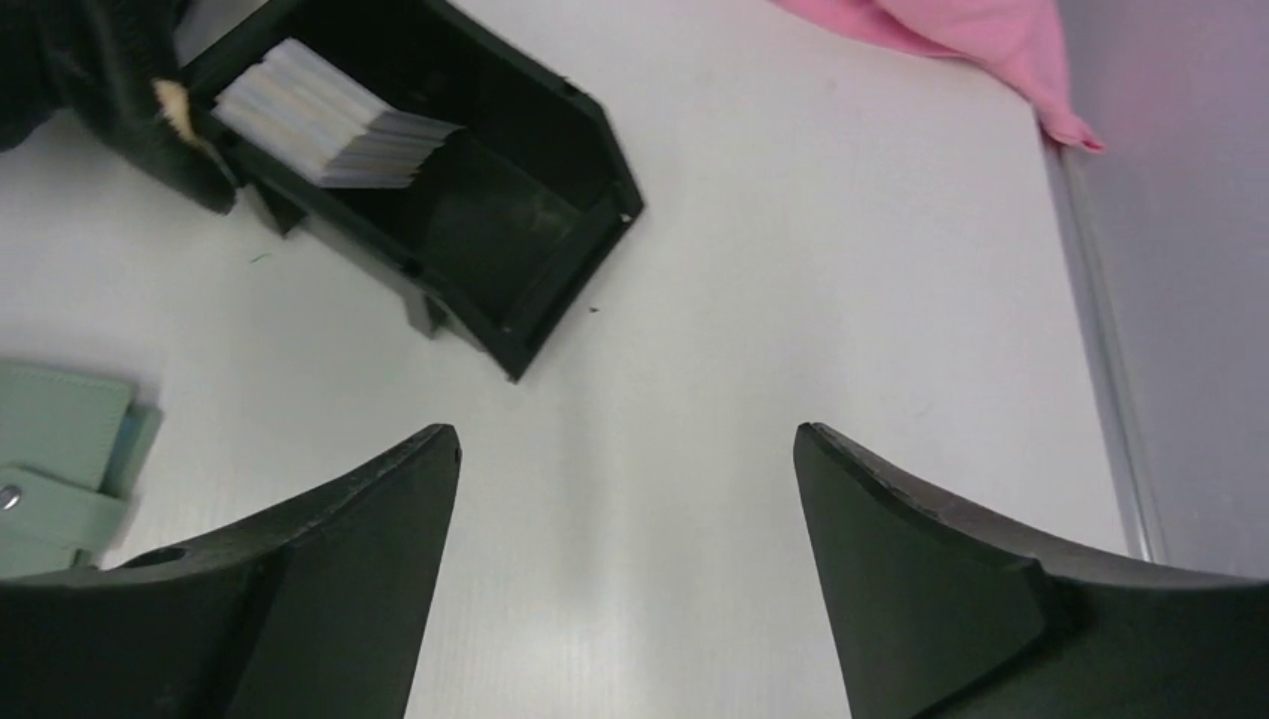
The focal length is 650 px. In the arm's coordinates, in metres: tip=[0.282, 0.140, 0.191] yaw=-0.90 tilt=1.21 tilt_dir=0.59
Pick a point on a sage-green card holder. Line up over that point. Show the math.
Sage-green card holder: at (77, 433)
Where the gripper would land: (549, 507)
Offset right in the picture ≈ -0.207 m
Offset up in the picture ≈ 0.025 m
Picture right, in the arm's axes = (cos(yaw), sin(yaw)) = (cos(-0.90), sin(-0.90)) = (0.622, -0.783)
Picture up, in the arm's axes = (-sin(yaw), cos(yaw)) = (0.783, 0.622)
Move = offset right × picture right + offset up × picture up = -0.207 × (0.622, -0.783) + 0.025 × (0.783, 0.622) = (-0.109, 0.178) m
New position = tip + move = (0.282, 0.140) + (-0.109, 0.178) = (0.173, 0.318) m
Distance to move = √((-0.109)² + 0.178²) = 0.209 m
Lined up before moving (within 0.02 m)? 0.209 ≥ 0.02, so no
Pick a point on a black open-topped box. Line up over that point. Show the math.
Black open-topped box: at (500, 231)
Where the gripper would land: (549, 507)
Offset right in the picture ≈ -0.033 m
Offset up in the picture ≈ 0.144 m
Picture right, in the arm's axes = (cos(yaw), sin(yaw)) = (cos(-0.90), sin(-0.90)) = (0.622, -0.783)
Picture up, in the arm's axes = (-sin(yaw), cos(yaw)) = (0.783, 0.622)
Move = offset right × picture right + offset up × picture up = -0.033 × (0.622, -0.783) + 0.144 × (0.783, 0.622) = (0.092, 0.115) m
New position = tip + move = (0.282, 0.140) + (0.092, 0.115) = (0.374, 0.255) m
Distance to move = √(0.092² + 0.115²) = 0.147 m
Lined up before moving (within 0.02 m)? 0.147 ≥ 0.02, so no
